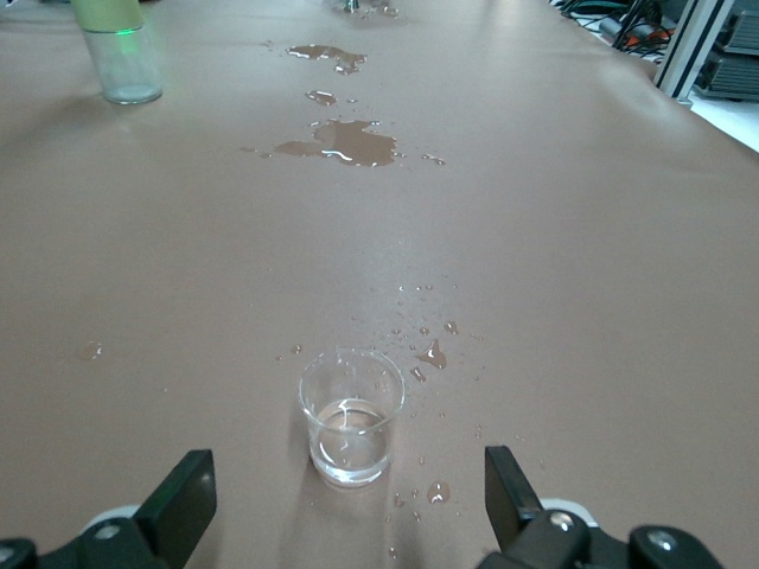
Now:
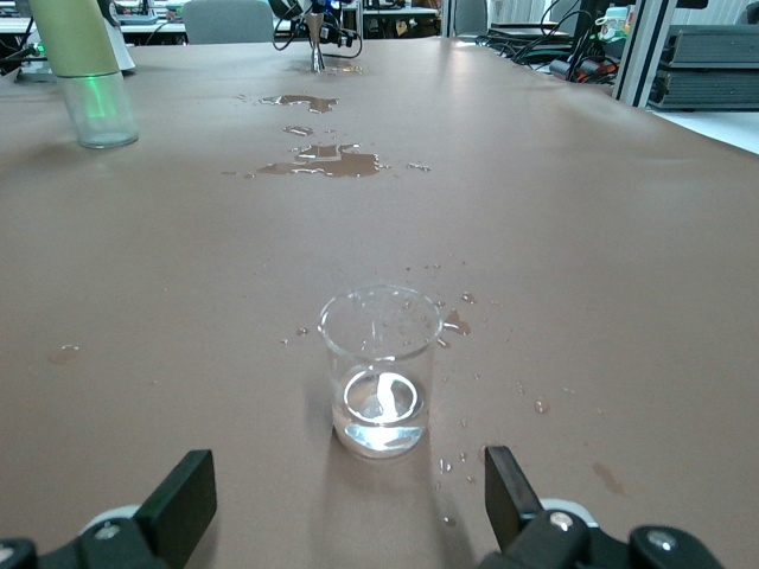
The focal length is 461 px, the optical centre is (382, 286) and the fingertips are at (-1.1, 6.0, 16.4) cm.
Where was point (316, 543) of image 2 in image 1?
[283, 558]
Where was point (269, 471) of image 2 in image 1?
[253, 487]
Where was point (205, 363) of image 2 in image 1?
[208, 373]
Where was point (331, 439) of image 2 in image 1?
[307, 464]
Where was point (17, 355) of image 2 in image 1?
[49, 347]
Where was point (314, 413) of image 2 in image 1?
[297, 435]
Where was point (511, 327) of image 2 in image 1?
[484, 365]
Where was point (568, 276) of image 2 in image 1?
[553, 312]
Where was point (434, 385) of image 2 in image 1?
[402, 422]
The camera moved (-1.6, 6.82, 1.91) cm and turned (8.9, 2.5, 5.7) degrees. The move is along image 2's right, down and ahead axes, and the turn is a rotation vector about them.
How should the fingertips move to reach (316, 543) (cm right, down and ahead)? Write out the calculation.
Match in image 1: (283, 558)
Lens distortion: small
Without the rotation = (283, 558) rotated by (-8.9, -2.5, -5.7) degrees = (284, 680)
Parallax in y = 680 − 543 = 137 px
Pixels from centre = 680 − 286 = 394 px
Depth = (focal length × move down − pixels from centre × move ahead) / parallax = (461 × 6.82 − 394 × 1.91) / 137 = (3144.02 − 752.54) / 137 = 2391.48 / 137 = 17.5 cm
Right of the camera = (x − centre x) × depth / focal length = (316 − 382) × 17.5 / 461 = -2.5 cm
Down from the camera = (y − centre y) × depth / focal length = (543 − 286) × 17.5 / 461 = 9.8 cm
From the fingertips = (right, down, depth) − fingertips = (-2.5, 9.8, 17.5) − (-1.1, 6.0, 16.4) = (-1.4, 3.8, 1.1) cm
Would the fingertips close on that exact spot? no
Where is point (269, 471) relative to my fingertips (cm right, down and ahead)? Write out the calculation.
Match in image 1: (253, 487)
Lens distortion: small
Without the rotation = (253, 487) rotated by (-8.9, -2.5, -5.7) degrees = (245, 597)
Parallax in y = 597 − 471 = 126 px
Pixels from centre = 597 − 286 = 311 px
Depth = (focal length × move down − pixels from centre × move ahead) / parallax = (461 × 6.82 − 311 × 1.91) / 126 = (3144.02 − 594.01) / 126 = 2550.01 / 126 = 20.2 cm
Right of the camera = (x − centre x) × depth / focal length = (269 − 382) × 20.2 / 461 = -5.0 cm
Down from the camera = (y − centre y) × depth / focal length = (471 − 286) × 20.2 / 461 = 8.1 cm
From the fingertips = (right, down, depth) − fingertips = (-5.0, 8.1, 20.2) − (-1.1, 6.0, 16.4) = (-3.9, 2.1, 3.8) cm
Would the fingertips close on that exact spot? no
